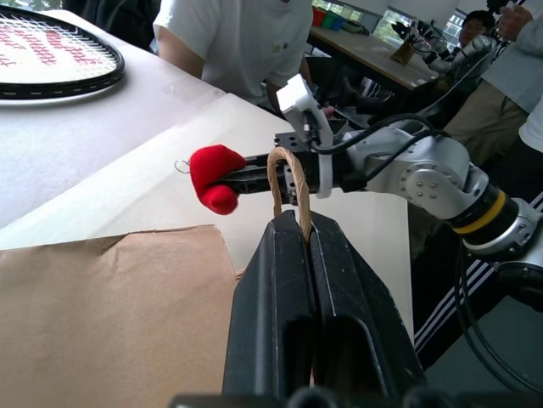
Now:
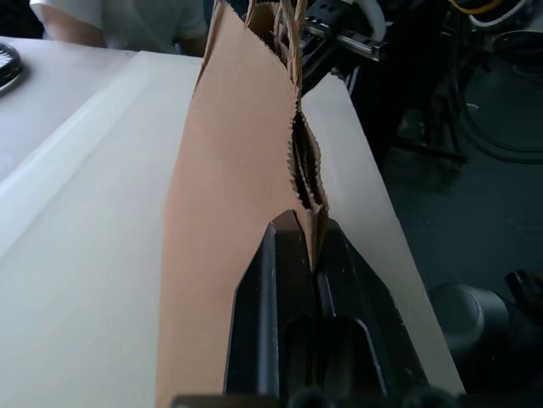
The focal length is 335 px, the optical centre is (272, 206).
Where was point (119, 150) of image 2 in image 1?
[173, 198]
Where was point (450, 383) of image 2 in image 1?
out of view
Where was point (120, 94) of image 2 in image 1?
[195, 135]
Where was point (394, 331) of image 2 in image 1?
on the gripper
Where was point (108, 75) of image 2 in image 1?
[192, 109]
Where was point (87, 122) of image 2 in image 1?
[156, 156]
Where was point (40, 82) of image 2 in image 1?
[131, 97]
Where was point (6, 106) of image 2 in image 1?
[94, 113]
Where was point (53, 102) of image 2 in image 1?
[134, 122]
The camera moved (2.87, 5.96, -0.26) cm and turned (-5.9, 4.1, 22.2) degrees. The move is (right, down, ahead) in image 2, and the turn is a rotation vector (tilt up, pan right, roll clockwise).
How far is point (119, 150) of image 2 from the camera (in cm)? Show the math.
Match in image 1: (173, 198)
Lens distortion: small
With the camera's turn undone = (173, 198) rotated by (5.9, -4.1, -22.2) degrees = (144, 207)
Parallax in y = 207 − 150 = 57 px
Pixels from centre = 207 − 206 = 1 px
Depth = (focal length × move down − pixels from centre × move ahead) ÷ parallax = (335 × 5.96 − 1 × (-0.26)) ÷ 57 = (1996.6 − (-0.26)) ÷ 57 = 1996.86 ÷ 57 = 35.0 cm
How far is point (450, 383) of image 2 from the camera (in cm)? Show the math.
Match in image 1: out of view, so can't triangulate
Depth ≈ 19.2 cm
